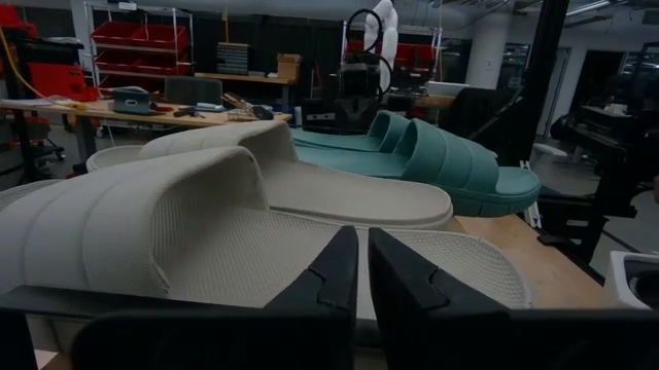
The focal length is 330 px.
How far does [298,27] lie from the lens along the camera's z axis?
180.99 inches

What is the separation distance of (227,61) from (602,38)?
5178 millimetres

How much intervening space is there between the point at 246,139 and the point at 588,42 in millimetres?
5988

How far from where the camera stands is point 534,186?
0.304 meters

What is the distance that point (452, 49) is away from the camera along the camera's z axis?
4.494 m

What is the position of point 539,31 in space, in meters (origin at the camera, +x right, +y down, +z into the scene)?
(0.409, -0.310, 0.651)

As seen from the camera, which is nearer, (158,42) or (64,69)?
(64,69)

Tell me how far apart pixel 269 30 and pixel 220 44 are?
0.698m

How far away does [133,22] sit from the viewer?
451.8 centimetres

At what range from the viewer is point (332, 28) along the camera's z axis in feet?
14.921

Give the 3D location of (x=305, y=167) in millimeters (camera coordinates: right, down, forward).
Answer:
(-22, -18, 279)

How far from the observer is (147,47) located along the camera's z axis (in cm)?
444.1

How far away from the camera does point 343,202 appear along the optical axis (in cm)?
22.4

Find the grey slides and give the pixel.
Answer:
[206,226]

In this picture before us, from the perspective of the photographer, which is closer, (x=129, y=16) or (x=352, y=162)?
(x=352, y=162)

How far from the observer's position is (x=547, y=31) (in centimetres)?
64.1

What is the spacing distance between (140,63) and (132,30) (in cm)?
44.8

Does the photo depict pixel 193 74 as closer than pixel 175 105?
No
